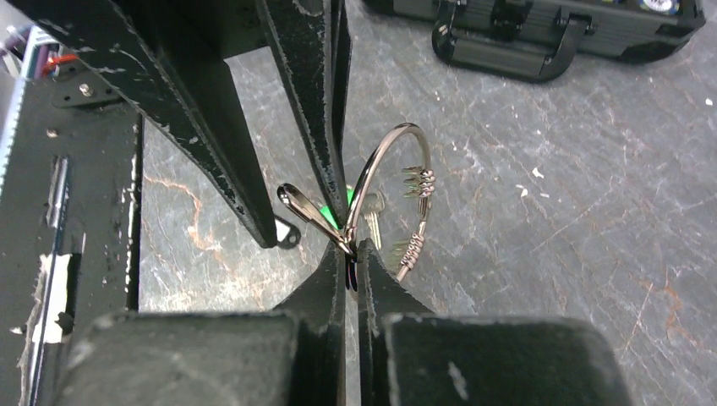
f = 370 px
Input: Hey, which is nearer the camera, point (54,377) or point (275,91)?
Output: point (54,377)
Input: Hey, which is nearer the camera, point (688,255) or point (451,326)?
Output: point (451,326)
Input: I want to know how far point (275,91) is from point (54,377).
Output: 29.6 cm
